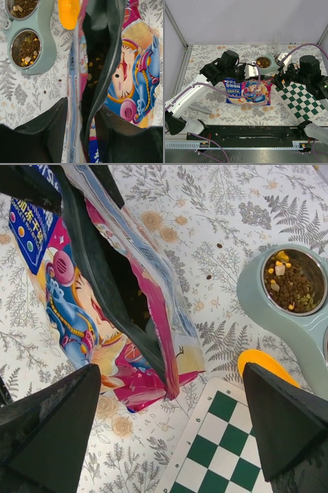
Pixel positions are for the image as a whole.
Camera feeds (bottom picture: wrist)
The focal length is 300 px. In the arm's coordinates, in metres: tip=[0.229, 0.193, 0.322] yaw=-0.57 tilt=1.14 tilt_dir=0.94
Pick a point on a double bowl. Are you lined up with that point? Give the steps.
Double bowl: pixel (250, 301)
Where the gripper would land if lowered straight down: (148, 398)
Offset right in the image ≈ 0.166 m
Offset up in the image ≈ 0.155 m
Image right, in the arm's axes = (cos(yaw), sin(yaw)) = (cos(-0.57), sin(-0.57)) = (0.842, -0.540)
Image up, in the arm's axes = (-sin(yaw), cos(yaw)) = (0.540, 0.842)
Move = offset right × image right + offset up × image up = 0.166 × (0.842, -0.540) + 0.155 × (0.540, 0.842) = (0.223, 0.041) m
New position = tip + move = (0.229, 0.193) + (0.223, 0.041) = (0.452, 0.234) m
Length of the move = √(0.223² + 0.041²) = 0.227 m
Lined up (within 0.02 m)? 0.227 ≥ 0.02, so no
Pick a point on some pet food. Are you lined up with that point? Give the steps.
Pet food: pixel (294, 281)
Where the gripper would land if lowered straight down: (148, 398)
Offset right in the image ≈ 0.243 m
Offset up in the image ≈ 0.192 m
Image right, in the arm's axes = (cos(yaw), sin(yaw)) = (cos(-0.57), sin(-0.57)) = (0.842, -0.540)
Image up, in the arm's axes = (-sin(yaw), cos(yaw)) = (0.540, 0.842)
Move = offset right × image right + offset up × image up = 0.243 × (0.842, -0.540) + 0.192 × (0.540, 0.842) = (0.308, 0.030) m
New position = tip + move = (0.229, 0.193) + (0.308, 0.030) = (0.537, 0.223) m
Length of the move = √(0.308² + 0.030²) = 0.309 m
Lined up (within 0.02 m)? 0.309 ≥ 0.02, so no
